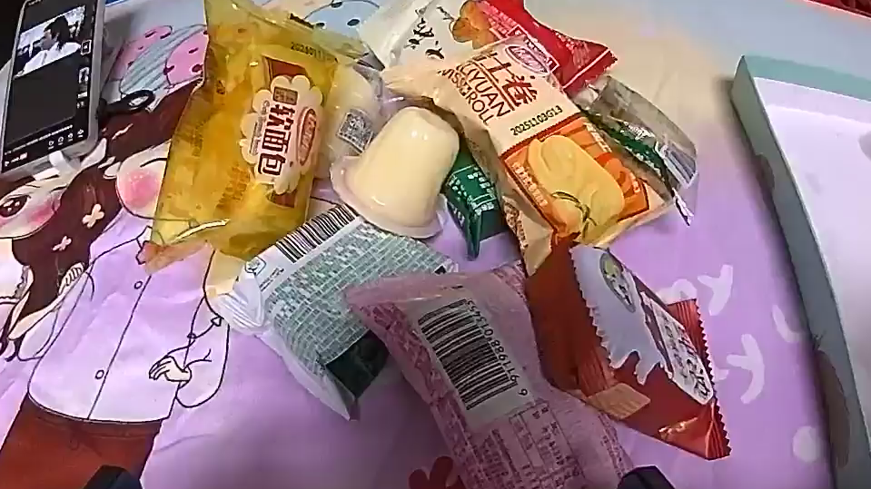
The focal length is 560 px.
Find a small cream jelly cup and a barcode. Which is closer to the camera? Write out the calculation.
Small cream jelly cup: at (406, 170), depth ≈ 19.4 cm
Barcode: at (470, 355), depth ≈ 15.6 cm
Compare the depths: 15.6 < 19.4
Closer to the camera: barcode
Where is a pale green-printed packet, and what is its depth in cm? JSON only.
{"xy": [324, 288], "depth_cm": 19.1}
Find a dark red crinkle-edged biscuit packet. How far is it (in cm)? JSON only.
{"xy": [633, 342], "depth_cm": 13.8}
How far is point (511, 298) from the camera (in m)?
0.17
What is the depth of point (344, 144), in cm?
22.6
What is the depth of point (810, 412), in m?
0.16
